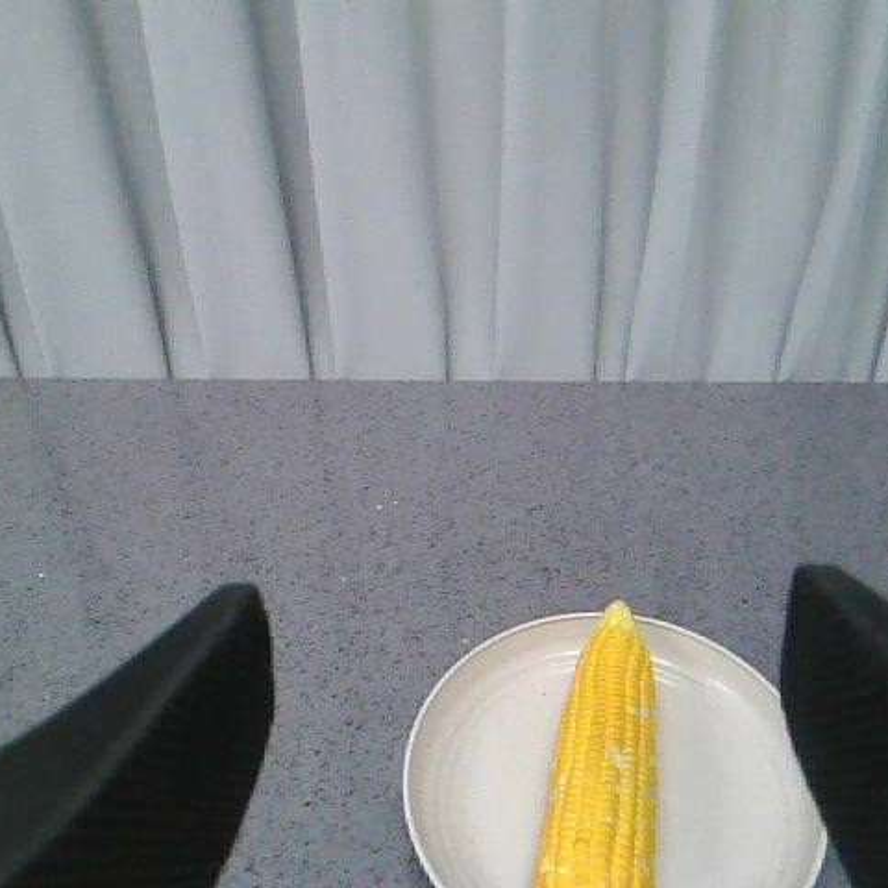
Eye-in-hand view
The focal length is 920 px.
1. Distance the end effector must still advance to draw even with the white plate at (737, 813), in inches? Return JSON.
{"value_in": 9.0}
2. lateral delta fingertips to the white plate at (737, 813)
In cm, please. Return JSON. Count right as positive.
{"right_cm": 10.3}
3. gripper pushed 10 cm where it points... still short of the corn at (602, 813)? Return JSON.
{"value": true}
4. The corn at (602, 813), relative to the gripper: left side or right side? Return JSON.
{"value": "right"}
